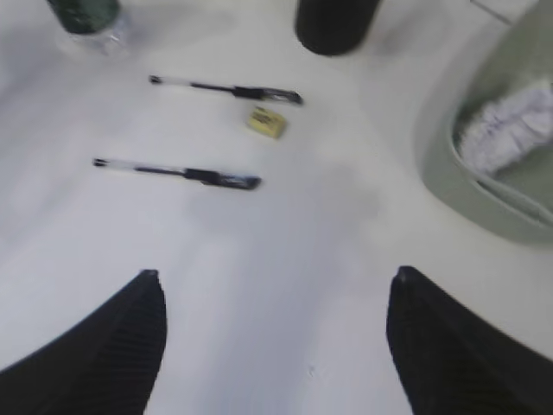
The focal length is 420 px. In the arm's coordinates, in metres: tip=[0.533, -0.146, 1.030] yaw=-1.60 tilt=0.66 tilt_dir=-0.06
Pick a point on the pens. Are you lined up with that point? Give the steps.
Pens: pixel (176, 171)
Where the gripper would land if lowered vertically: (262, 288)
Offset right in the image ≈ -0.079 m
Offset up in the image ≈ 0.106 m
Image right, in the arm's axes = (cos(yaw), sin(yaw)) = (cos(-1.60), sin(-1.60)) = (-0.029, -1.000)
Image up, in the arm's axes = (-sin(yaw), cos(yaw)) = (1.000, -0.029)
Move = offset right * image right + offset up * image up = -0.079 * (-0.029, -1.000) + 0.106 * (1.000, -0.029) = (0.108, 0.076) m
Goal = tip + move = (0.533, -0.146) + (0.108, 0.076) = (0.641, -0.070) m
Distance to move = sqrt(0.108^2 + 0.076^2) = 0.132 m
Lined up (within 0.02 m)? 0.132 >= 0.02, so no
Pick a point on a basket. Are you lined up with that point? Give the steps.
Basket: pixel (484, 186)
Where the gripper would land if lowered vertically: (262, 288)
Offset right in the image ≈ 0.159 m
Offset up in the image ≈ 0.070 m
Image right, in the arm's axes = (cos(yaw), sin(yaw)) = (cos(-1.60), sin(-1.60)) = (-0.029, -1.000)
Image up, in the arm's axes = (-sin(yaw), cos(yaw)) = (1.000, -0.029)
Move = offset right * image right + offset up * image up = 0.159 * (-0.029, -1.000) + 0.070 * (1.000, -0.029) = (0.065, -0.161) m
Goal = tip + move = (0.533, -0.146) + (0.065, -0.161) = (0.598, -0.307) m
Distance to move = sqrt(0.065^2 + (-0.161)^2) = 0.174 m
Lined up (within 0.02 m)? 0.174 >= 0.02, so no
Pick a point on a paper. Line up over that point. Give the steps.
Paper: pixel (511, 130)
Where the gripper would land if lowered vertically: (262, 288)
Offset right in the image ≈ 0.211 m
Offset up in the image ≈ 0.128 m
Image right, in the arm's axes = (cos(yaw), sin(yaw)) = (cos(-1.60), sin(-1.60)) = (-0.029, -1.000)
Image up, in the arm's axes = (-sin(yaw), cos(yaw)) = (1.000, -0.029)
Move = offset right * image right + offset up * image up = 0.211 * (-0.029, -1.000) + 0.128 * (1.000, -0.029) = (0.122, -0.215) m
Goal = tip + move = (0.533, -0.146) + (0.122, -0.215) = (0.655, -0.361) m
Distance to move = sqrt(0.122^2 + (-0.215)^2) = 0.247 m
Lined up to begin with (within 0.02 m)? 0.247 >= 0.02, so no
